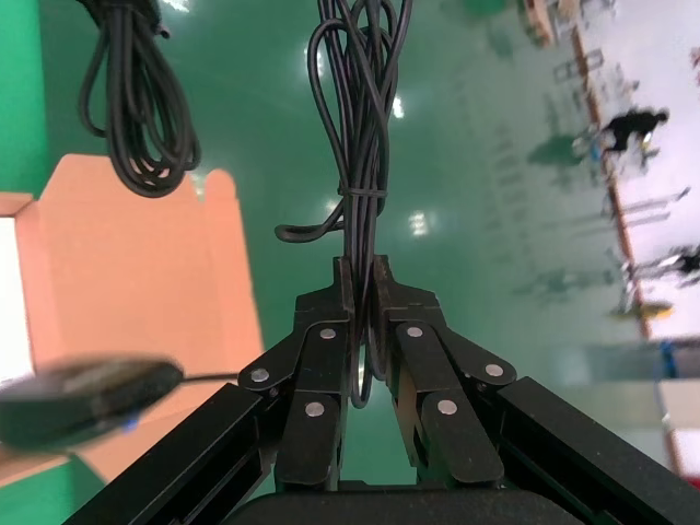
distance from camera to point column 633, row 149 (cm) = 372
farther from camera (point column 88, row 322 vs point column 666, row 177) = point column 666, row 177
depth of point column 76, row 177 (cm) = 45
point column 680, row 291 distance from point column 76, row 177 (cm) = 421
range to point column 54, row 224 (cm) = 43
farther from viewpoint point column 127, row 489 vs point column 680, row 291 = point column 680, row 291
